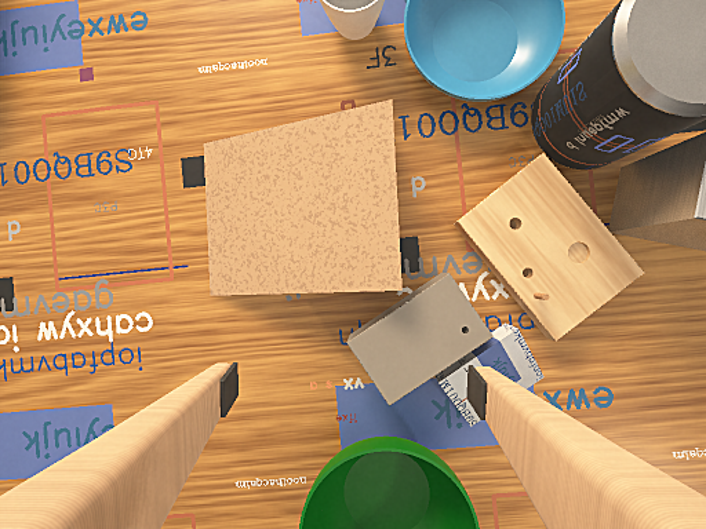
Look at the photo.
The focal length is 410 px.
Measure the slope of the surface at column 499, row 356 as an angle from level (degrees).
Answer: 30
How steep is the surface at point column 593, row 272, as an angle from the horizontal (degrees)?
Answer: 0
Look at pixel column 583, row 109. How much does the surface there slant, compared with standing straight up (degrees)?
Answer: 0
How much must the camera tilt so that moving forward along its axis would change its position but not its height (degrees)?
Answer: 87
